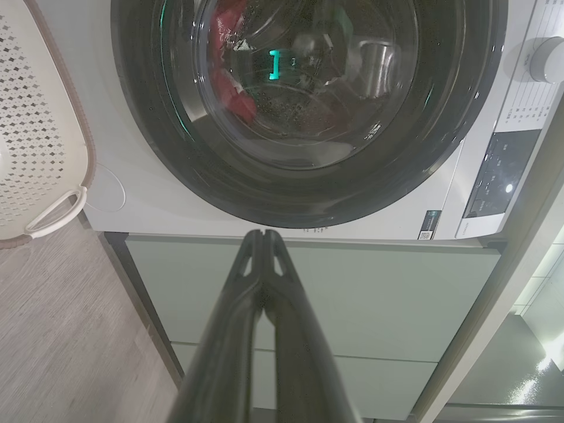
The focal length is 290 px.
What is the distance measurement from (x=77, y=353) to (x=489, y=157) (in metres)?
0.905

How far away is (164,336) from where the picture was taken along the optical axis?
36.29 inches

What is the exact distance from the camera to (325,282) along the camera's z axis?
0.669 m

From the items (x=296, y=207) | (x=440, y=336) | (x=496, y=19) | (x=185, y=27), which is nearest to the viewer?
(x=496, y=19)

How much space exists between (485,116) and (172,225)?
58.3 centimetres

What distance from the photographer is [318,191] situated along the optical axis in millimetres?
496

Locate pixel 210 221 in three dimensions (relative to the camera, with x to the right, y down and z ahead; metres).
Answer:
(-0.146, 0.021, 0.584)

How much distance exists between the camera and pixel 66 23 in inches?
16.11

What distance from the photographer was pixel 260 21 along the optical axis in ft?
1.511

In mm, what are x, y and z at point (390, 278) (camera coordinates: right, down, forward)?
(241, 150, 643)

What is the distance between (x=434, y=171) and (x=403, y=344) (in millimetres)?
548

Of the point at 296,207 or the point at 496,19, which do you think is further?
the point at 296,207

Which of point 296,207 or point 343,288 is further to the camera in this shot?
point 343,288

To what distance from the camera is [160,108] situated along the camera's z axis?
0.432 m

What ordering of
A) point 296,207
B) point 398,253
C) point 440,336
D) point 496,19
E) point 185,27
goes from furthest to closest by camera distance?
point 440,336 > point 398,253 > point 296,207 > point 185,27 > point 496,19

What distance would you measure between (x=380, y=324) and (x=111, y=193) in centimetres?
70.2

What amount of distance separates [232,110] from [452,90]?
1.085ft

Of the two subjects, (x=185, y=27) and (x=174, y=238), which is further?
(x=174, y=238)

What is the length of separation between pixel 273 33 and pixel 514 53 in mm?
339

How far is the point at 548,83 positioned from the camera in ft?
1.289

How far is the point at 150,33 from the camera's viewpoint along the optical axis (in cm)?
38.5

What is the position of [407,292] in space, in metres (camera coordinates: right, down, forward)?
(0.288, 0.185, 0.661)

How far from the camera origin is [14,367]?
1.515 feet
